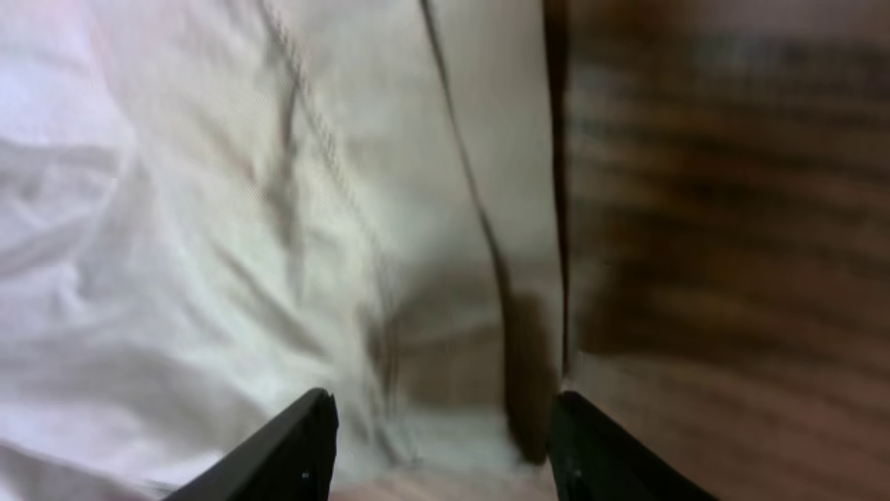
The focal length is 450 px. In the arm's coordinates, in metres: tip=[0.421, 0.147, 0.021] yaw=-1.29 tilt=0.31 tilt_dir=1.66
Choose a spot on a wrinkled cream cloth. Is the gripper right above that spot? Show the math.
Wrinkled cream cloth: at (276, 183)
Going straight down, the gripper lands at: (468, 353)
Error right in the picture ~ -0.055 m
Error up in the picture ~ 0.040 m
Picture right, in the arm's axes = (cos(yaw), sin(yaw)) = (cos(-1.29), sin(-1.29)) = (0.277, -0.961)
Picture up, in the arm's axes = (-sin(yaw), cos(yaw)) = (0.961, 0.277)
Move = error right * picture right + error up * picture up = -0.055 * (0.277, -0.961) + 0.040 * (0.961, 0.277) = (0.023, 0.064) m
Goal = tip + move = (0.421, 0.147) + (0.023, 0.064) = (0.444, 0.211) m
Distance to move = sqrt(0.023**2 + 0.064**2) = 0.068 m
Lined up (within 0.02 m)? 0.068 >= 0.02, so no
